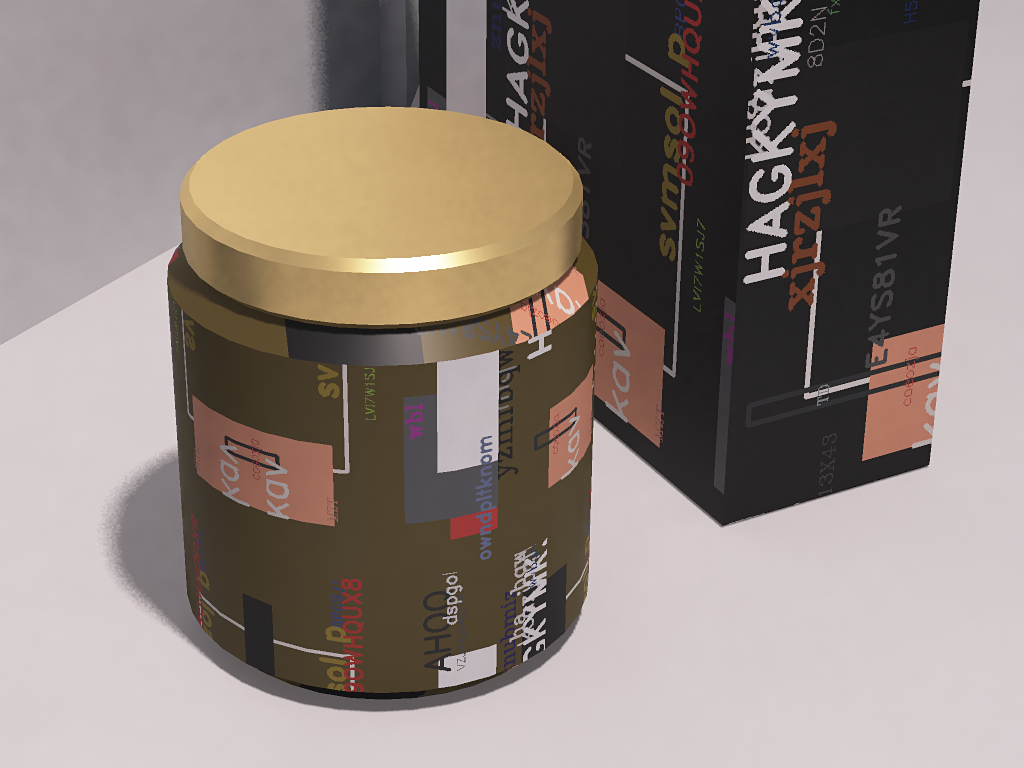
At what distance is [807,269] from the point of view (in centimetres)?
53.9

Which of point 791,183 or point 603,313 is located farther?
point 603,313

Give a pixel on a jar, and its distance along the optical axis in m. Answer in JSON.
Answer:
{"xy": [384, 398], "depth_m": 0.457}

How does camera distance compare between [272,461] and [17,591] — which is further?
[17,591]

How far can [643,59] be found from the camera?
54.4 cm

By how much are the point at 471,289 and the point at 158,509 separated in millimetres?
142

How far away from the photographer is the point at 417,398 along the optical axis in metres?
0.458

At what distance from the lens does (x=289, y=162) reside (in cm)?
49.0

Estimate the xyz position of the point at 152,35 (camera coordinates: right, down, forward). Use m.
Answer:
(-0.100, -0.097, 0.662)

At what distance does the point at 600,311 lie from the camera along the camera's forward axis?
590 mm

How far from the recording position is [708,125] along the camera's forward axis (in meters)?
0.526

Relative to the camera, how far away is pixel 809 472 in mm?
567

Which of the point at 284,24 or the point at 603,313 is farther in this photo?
the point at 284,24

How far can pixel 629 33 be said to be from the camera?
1.795ft

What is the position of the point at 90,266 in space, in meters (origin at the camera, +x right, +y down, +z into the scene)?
(-0.118, -0.033, 0.664)

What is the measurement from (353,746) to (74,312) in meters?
0.216

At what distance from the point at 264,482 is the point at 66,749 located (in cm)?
6.9

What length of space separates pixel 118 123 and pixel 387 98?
0.139 meters
